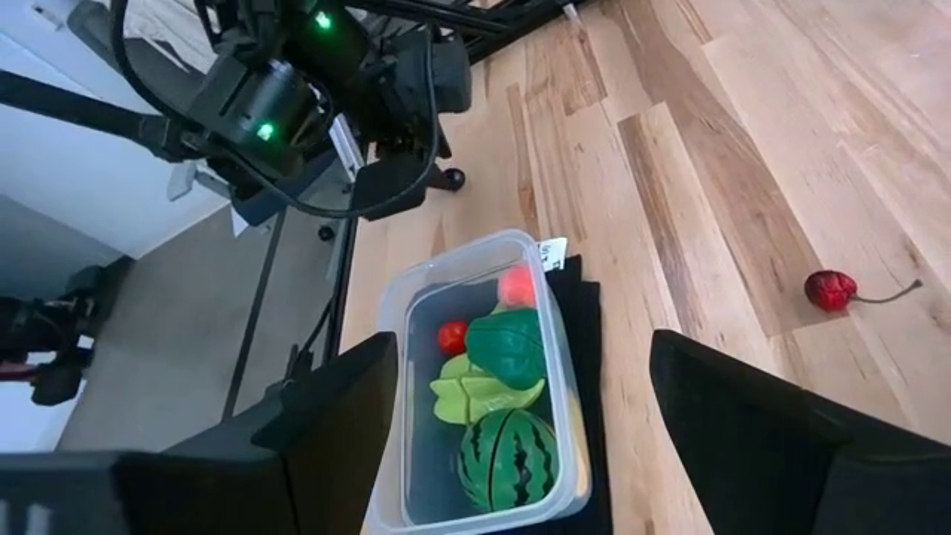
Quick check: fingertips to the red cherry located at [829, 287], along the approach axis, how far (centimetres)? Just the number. 14.6
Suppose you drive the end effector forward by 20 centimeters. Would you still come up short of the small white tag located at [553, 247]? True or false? true
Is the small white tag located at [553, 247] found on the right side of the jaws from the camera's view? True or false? true
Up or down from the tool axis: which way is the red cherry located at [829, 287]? down
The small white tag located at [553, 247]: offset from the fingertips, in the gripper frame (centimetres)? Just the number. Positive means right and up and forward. [4.3, -6.6, 27.7]
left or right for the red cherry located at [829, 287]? right
